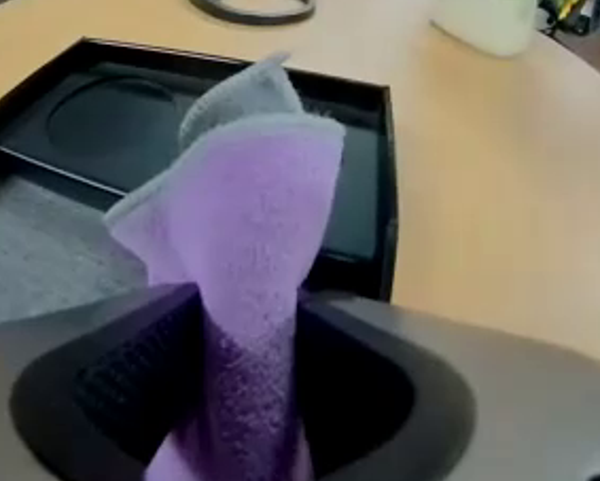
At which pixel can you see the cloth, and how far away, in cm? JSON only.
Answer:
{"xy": [253, 227], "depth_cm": 8.7}

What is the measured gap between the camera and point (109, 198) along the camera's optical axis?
0.135 meters

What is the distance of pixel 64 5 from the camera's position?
0.892ft

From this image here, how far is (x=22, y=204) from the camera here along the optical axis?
0.135 meters

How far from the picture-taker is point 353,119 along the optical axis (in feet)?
0.588

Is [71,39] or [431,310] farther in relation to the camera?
[71,39]

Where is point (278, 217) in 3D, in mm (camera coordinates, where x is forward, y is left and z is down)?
(88, 6, -6)

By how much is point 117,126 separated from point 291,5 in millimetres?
297

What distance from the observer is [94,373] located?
55 millimetres

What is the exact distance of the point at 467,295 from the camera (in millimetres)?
163

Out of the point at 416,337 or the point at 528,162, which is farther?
the point at 528,162

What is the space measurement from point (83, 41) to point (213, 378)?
23.2cm

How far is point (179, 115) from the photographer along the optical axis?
0.164 metres

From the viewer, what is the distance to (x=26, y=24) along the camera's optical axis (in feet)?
0.790

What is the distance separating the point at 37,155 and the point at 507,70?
42.2cm

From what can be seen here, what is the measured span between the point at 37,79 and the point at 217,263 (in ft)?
0.605

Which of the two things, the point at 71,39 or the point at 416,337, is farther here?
the point at 71,39

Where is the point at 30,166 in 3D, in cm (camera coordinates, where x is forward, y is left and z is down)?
(13.4, 14.4, -3.0)
